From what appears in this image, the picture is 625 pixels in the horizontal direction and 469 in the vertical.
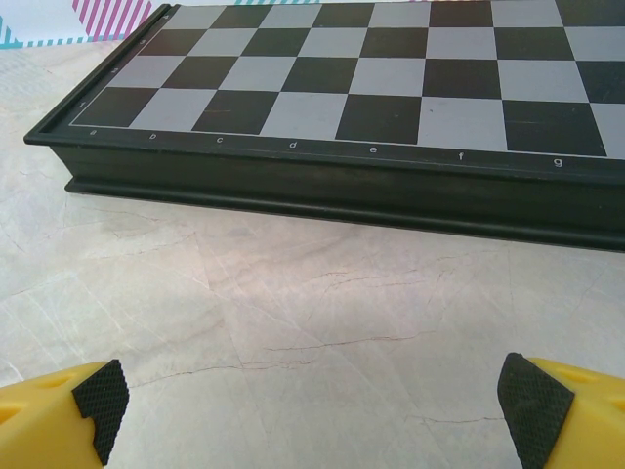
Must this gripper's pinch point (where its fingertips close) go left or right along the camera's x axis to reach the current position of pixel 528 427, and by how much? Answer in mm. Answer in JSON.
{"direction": "right", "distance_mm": 47}

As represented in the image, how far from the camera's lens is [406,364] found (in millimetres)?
159

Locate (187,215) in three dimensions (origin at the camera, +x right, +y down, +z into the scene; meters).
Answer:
(-0.071, -0.012, 0.226)

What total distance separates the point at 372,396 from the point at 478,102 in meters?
0.153

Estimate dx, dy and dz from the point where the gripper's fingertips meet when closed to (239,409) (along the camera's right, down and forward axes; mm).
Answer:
(-29, 35, 62)

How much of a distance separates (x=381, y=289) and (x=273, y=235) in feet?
0.213

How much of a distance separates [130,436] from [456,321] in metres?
0.144

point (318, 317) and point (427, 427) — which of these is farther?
point (318, 317)

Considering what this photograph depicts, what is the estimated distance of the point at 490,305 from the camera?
171 mm

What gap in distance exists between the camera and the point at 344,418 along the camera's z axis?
14.9cm

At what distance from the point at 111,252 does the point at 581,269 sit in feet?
0.790

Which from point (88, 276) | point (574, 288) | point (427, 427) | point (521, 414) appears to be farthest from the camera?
point (88, 276)

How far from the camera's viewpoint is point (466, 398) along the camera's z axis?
14.8 centimetres

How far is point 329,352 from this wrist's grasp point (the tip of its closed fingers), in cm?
7.5

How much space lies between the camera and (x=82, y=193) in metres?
0.248

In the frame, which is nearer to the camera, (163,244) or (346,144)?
(346,144)

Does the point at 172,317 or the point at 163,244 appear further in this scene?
the point at 163,244

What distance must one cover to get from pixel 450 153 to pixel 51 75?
37.5 centimetres

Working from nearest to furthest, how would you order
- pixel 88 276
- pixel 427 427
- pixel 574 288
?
pixel 427 427
pixel 574 288
pixel 88 276

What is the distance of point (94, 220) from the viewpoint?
0.232 m

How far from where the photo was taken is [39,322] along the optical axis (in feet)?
0.627

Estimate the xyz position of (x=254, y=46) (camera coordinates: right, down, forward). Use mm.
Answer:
(-36, -129, 260)

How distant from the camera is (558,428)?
7.3cm

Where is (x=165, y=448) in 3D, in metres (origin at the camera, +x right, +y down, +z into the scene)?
(-0.056, 0.083, 0.149)

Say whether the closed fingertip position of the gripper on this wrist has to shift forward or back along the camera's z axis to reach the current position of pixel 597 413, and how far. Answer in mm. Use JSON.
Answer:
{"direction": "back", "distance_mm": 29}

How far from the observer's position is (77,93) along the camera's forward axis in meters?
0.243

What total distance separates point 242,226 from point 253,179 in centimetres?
2.8
